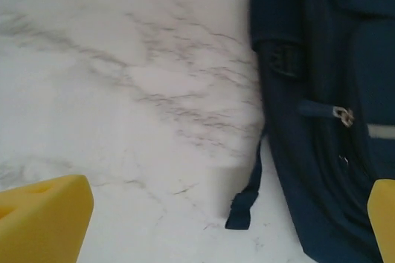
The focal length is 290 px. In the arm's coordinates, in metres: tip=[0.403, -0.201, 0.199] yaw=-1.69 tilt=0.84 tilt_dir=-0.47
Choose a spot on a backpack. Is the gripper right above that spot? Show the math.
Backpack: pixel (378, 74)
Where the gripper would land: (158, 203)
Offset right in the image ~ 0.164 m
Offset up in the image ~ 0.105 m
Image right, in the arm's axes = (cos(yaw), sin(yaw)) = (cos(-1.69), sin(-1.69)) = (-0.119, -0.993)
Image up, in the arm's axes = (-sin(yaw), cos(yaw)) = (0.993, -0.119)
Move = offset right * image right + offset up * image up = 0.164 * (-0.119, -0.993) + 0.105 * (0.993, -0.119) = (0.085, -0.175) m
Goal = tip + move = (0.403, -0.201) + (0.085, -0.175) = (0.488, -0.376) m
Length of the move = sqrt(0.085**2 + (-0.175)**2) = 0.195 m
Lined up (within 0.02 m)? 0.195 >= 0.02, so no
